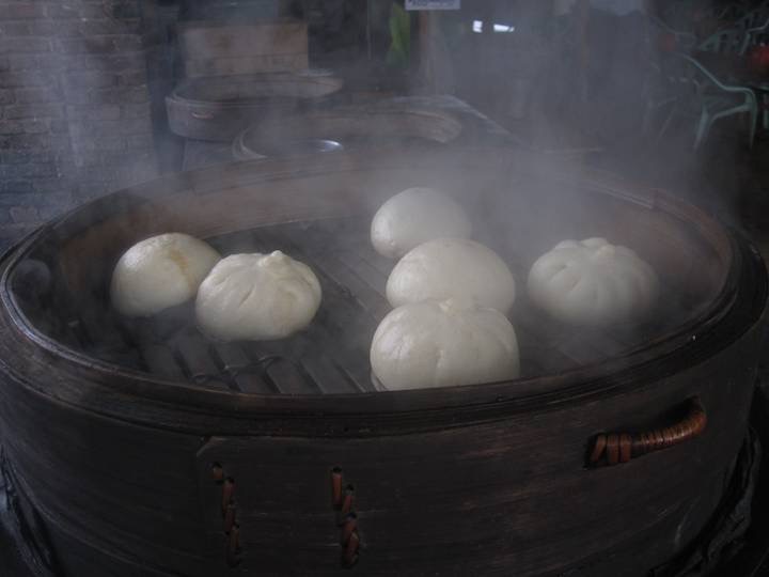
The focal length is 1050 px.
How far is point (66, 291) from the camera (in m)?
0.897
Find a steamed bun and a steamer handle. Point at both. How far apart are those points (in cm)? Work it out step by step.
Steamed bun: at (443, 346), depth ≈ 75.1 cm
Steamer handle: at (648, 439), depth ≈ 65.7 cm
Difference across the image ≈ 13.4 cm
Depth difference = 75.1 - 65.7 = 9.4 cm
Straight-line distance = sqrt(difference across the image^2 + depth difference^2) = sqrt(13.4^2 + 9.4^2) = 16.4 cm
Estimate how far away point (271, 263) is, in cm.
87.7
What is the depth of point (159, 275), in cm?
89.4
